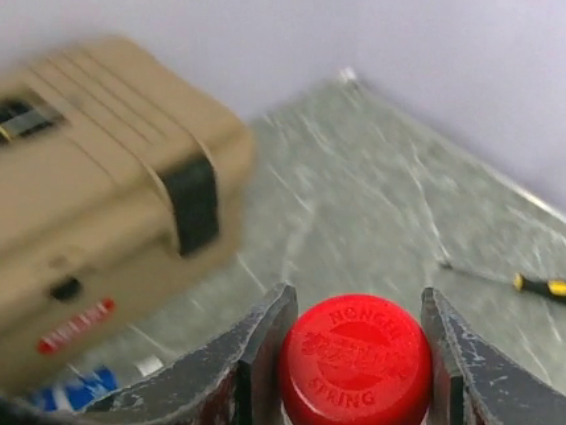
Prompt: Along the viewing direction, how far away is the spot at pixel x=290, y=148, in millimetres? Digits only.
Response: 879

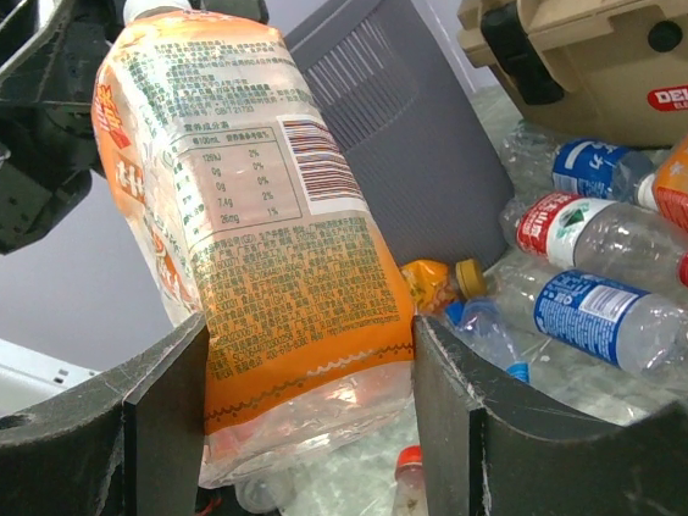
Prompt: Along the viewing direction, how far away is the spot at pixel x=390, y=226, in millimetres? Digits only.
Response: 545

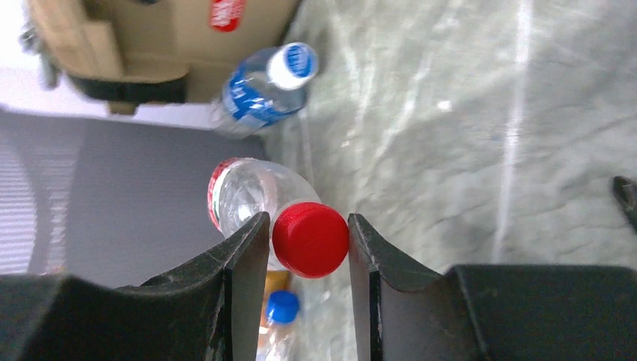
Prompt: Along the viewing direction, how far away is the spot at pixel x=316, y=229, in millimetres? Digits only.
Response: 139

